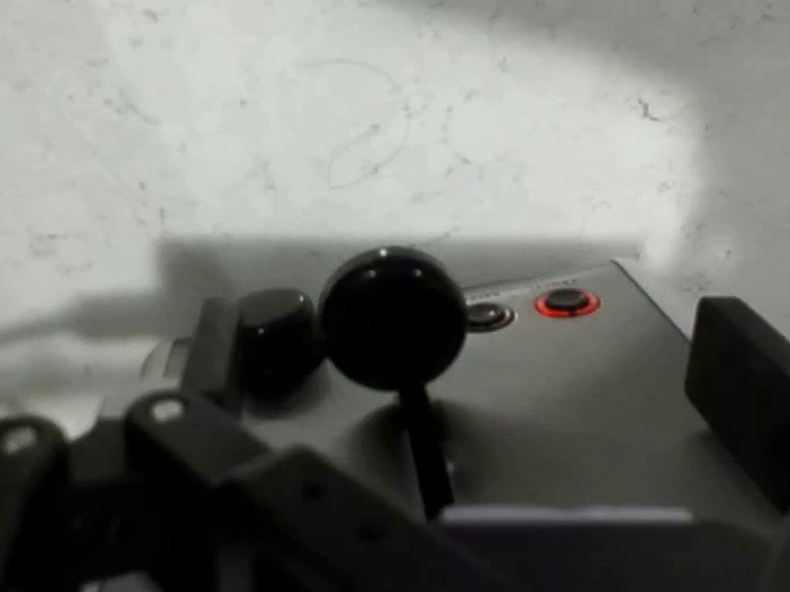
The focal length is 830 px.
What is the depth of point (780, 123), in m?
0.250
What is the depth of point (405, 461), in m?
0.172
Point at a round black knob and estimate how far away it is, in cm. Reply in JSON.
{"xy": [394, 305], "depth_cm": 16.7}
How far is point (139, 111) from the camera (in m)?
0.245
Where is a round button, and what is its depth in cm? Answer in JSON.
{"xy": [565, 303], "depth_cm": 21.6}
